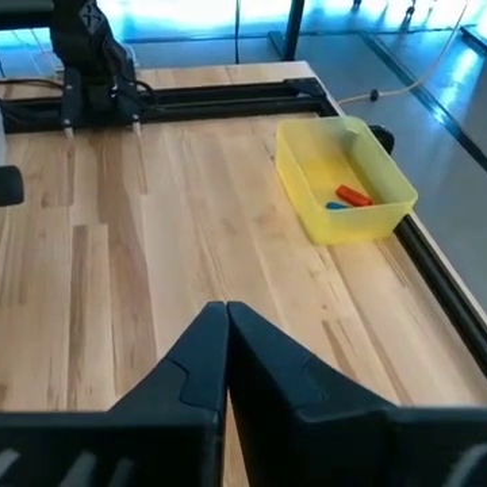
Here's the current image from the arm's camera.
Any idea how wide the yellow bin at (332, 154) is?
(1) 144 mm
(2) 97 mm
1
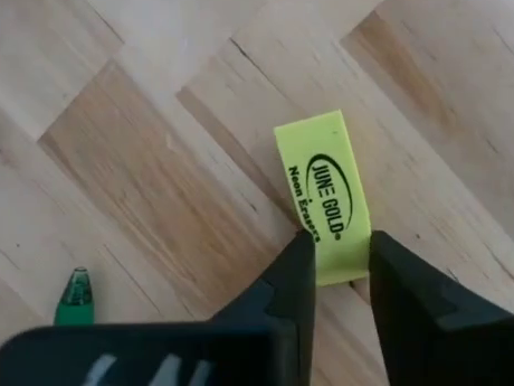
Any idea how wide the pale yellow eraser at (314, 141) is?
18 mm
